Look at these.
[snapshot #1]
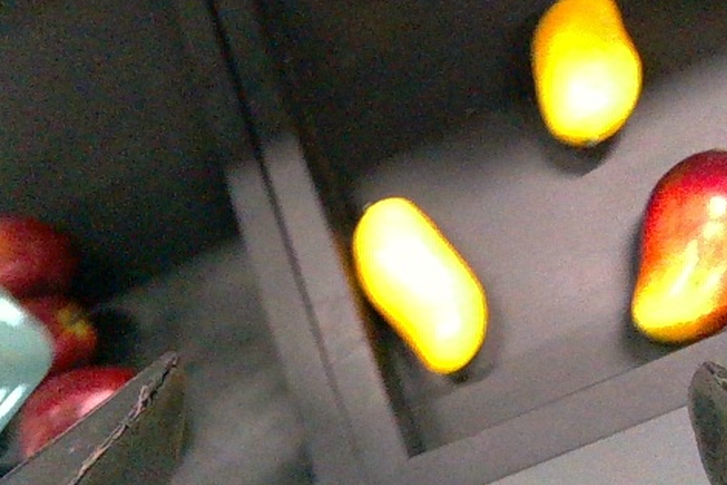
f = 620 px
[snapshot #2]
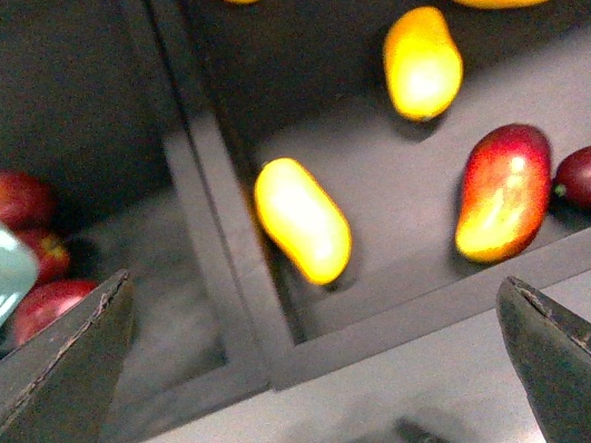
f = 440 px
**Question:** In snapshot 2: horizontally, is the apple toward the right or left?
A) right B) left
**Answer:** B)

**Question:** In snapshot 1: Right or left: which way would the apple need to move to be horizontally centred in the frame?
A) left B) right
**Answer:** B)

